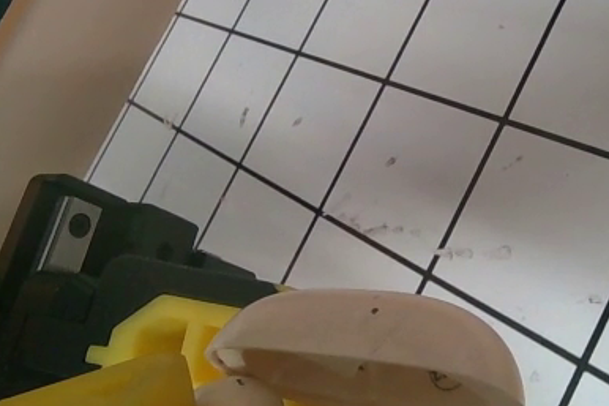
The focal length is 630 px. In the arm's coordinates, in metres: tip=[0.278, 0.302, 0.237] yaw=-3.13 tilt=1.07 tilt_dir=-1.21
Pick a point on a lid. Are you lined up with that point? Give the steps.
Lid: at (415, 357)
Spot straight below the gripper: (403, 382)
Offset right in the picture ≈ 0.008 m
Offset up in the picture ≈ 0.001 m
Picture right, in the arm's axes = (cos(yaw), sin(yaw)) = (cos(-3.13), sin(-3.13)) = (-1.000, -0.012)
Picture up, in the arm's axes = (-sin(yaw), cos(yaw)) = (0.012, -1.000)
Move = offset right * picture right + offset up * picture up = 0.008 * (-1.000, -0.012) + 0.001 * (0.012, -1.000) = (-0.008, -0.001) m
Target = tip + move = (0.278, 0.302) + (-0.008, -0.001) = (0.270, 0.301) m
Length of the move = sqrt((-0.008)^2 + (-0.001)^2) = 0.008 m
Lined up (within 0.02 m)? 0.008 < 0.02, so yes
